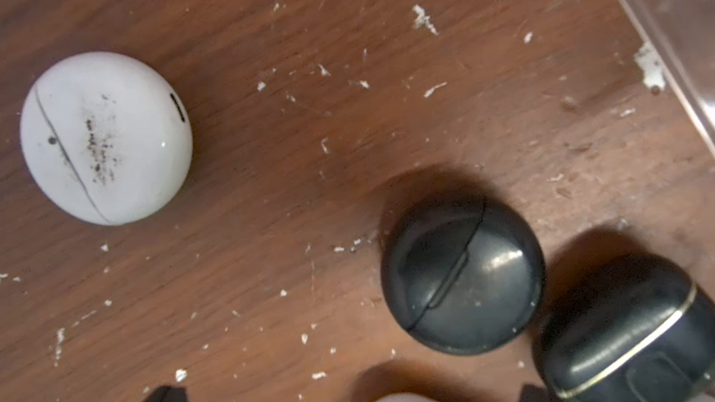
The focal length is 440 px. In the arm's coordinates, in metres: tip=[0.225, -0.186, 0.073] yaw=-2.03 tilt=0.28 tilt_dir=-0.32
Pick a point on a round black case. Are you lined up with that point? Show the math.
Round black case: pixel (464, 273)
Spot straight below the gripper: (353, 262)
Offset right in the picture ≈ 0.032 m
Offset up in the picture ≈ 0.008 m (measured parallel to the ground, though from here the point appears below the landing spot)
Picture right, in the arm's axes = (cos(yaw), sin(yaw)) = (cos(-2.03), sin(-2.03)) = (-0.443, -0.896)
Picture up, in the arm's axes = (-sin(yaw), cos(yaw)) = (0.896, -0.443)
Move = offset right × picture right + offset up × picture up = 0.032 × (-0.443, -0.896) + 0.008 × (0.896, -0.443) = (-0.007, -0.032) m
Goal = tip + move = (0.225, -0.186) + (-0.007, -0.032) = (0.218, -0.218) m
Length of the move = √((-0.007)² + (-0.032)²) = 0.033 m
Lined up (within 0.02 m)? 0.033 ≥ 0.02, so no
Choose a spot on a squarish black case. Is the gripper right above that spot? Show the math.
Squarish black case: pixel (634, 342)
Spot straight below the gripper: (353, 262)
Offset right in the picture ≈ 0.083 m
Offset up in the picture ≈ -0.012 m
Picture right, in the arm's axes = (cos(yaw), sin(yaw)) = (cos(-2.03), sin(-2.03)) = (-0.443, -0.896)
Picture up, in the arm's axes = (-sin(yaw), cos(yaw)) = (0.896, -0.443)
Move = offset right × picture right + offset up × picture up = 0.083 × (-0.443, -0.896) + (-0.012) × (0.896, -0.443) = (-0.048, -0.069) m
Goal = tip + move = (0.225, -0.186) + (-0.048, -0.069) = (0.177, -0.255) m
Length of the move = √((-0.048)² + (-0.069)²) = 0.084 m
Lined up (within 0.02 m)? 0.084 ≥ 0.02, so no
